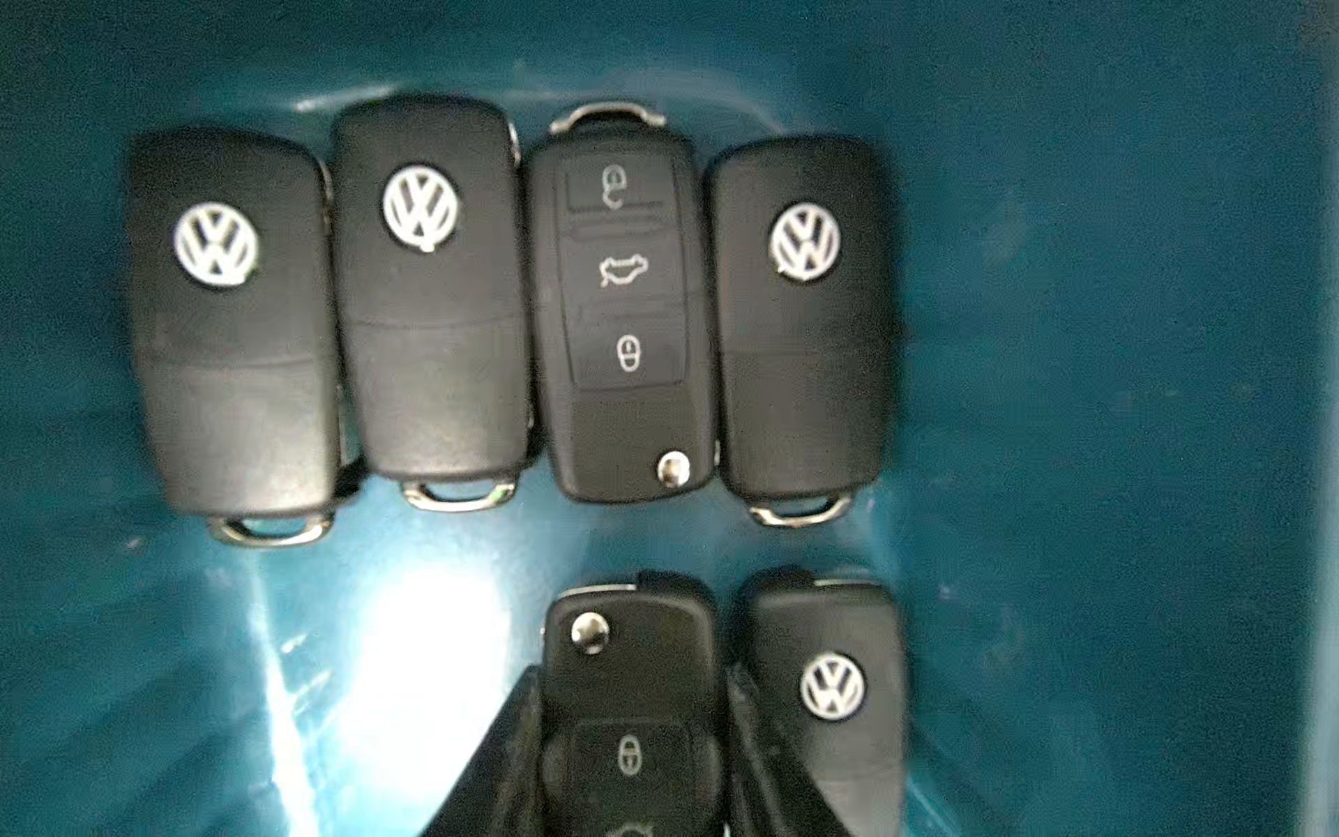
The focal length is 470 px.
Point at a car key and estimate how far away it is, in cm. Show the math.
Position in the image: (628, 653)
Opposite edges: (539, 704), (722, 704)
Span in the image = 722 − 539 = 183 px
Real span ≈ 3.0 cm
Distance = focal length × real span ÷ span in the image = 470 × 3.0 ÷ 183 = 7.7 cm
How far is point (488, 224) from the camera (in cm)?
7.4
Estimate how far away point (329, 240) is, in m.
0.075
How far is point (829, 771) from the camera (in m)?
0.087
